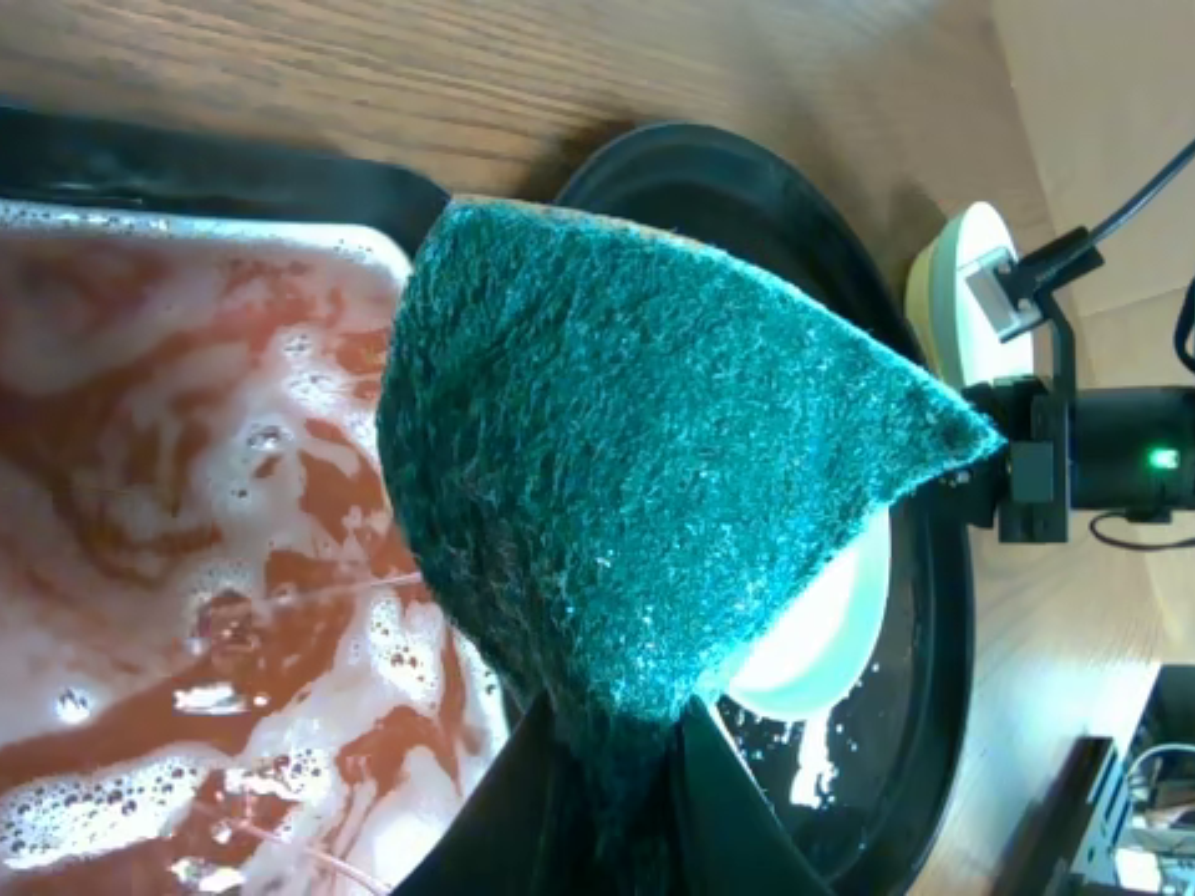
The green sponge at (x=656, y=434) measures 5.9cm across.
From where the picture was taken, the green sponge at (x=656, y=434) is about 8.8cm away.
